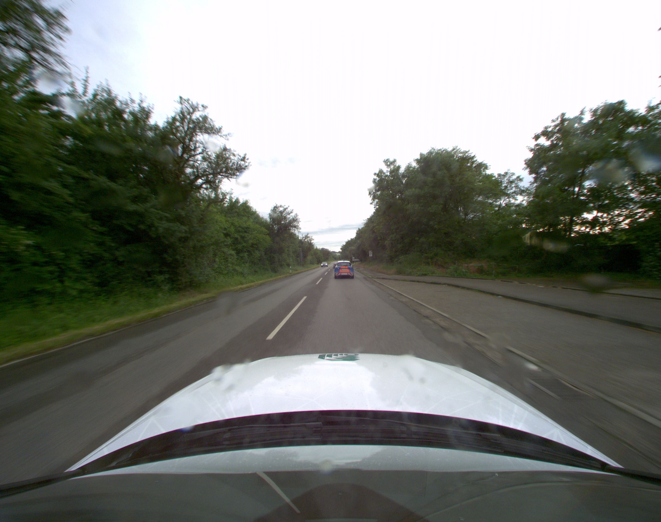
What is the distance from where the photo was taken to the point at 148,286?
40.0 feet

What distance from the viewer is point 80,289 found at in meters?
9.51

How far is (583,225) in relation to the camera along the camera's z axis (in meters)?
17.6

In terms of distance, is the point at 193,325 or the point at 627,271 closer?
the point at 193,325

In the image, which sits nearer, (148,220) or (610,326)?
(610,326)

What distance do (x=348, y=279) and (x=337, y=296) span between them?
9497 millimetres

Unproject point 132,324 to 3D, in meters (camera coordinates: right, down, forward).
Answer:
(-5.64, 1.79, 6.88)

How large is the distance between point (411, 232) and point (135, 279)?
86.4 ft

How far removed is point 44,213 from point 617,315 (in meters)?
16.9

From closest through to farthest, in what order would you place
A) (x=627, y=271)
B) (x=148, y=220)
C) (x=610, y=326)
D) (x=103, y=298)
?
1. (x=610, y=326)
2. (x=103, y=298)
3. (x=148, y=220)
4. (x=627, y=271)

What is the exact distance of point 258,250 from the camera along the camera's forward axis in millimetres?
31482

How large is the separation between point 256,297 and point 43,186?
26.2ft

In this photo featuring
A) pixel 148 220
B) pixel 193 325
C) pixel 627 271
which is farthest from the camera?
pixel 627 271

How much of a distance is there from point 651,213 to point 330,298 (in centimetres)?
1627

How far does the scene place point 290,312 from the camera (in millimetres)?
7530

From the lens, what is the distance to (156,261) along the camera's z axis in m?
12.5

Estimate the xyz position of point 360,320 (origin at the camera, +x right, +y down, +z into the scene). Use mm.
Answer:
(652, 1546, 6363)

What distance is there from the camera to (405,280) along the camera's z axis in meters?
16.9

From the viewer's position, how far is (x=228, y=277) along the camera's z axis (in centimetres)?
2043

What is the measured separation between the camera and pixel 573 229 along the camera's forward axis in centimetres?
2034

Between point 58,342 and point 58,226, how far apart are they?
6.99 m

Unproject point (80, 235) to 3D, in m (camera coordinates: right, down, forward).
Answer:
(-9.63, -0.90, 9.37)

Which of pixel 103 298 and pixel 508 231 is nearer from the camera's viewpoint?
pixel 103 298
